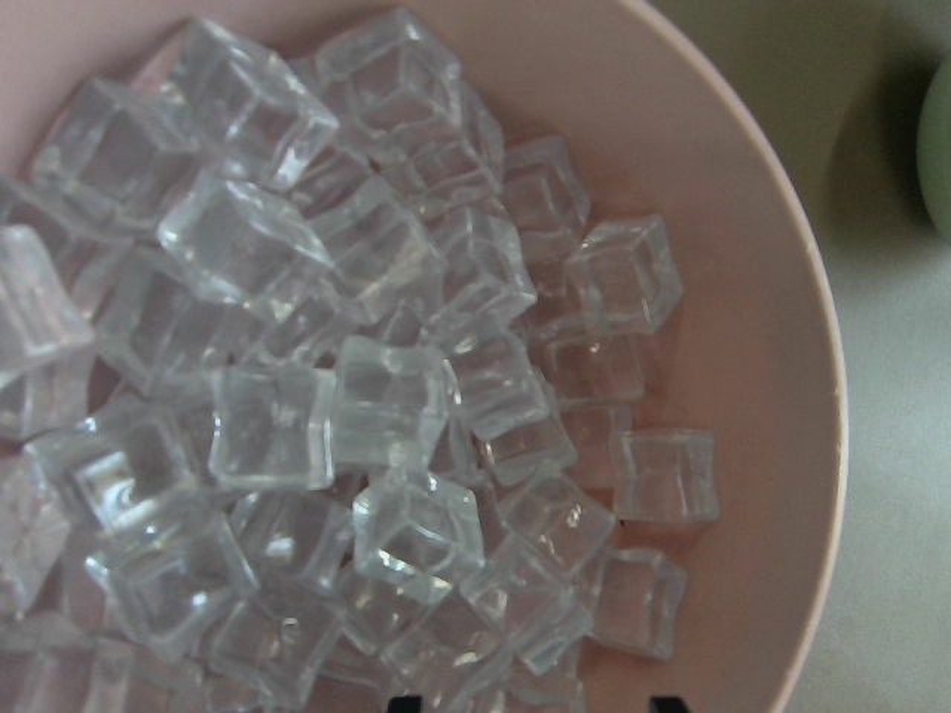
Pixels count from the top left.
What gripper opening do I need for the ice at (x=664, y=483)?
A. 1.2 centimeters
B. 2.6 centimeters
B.
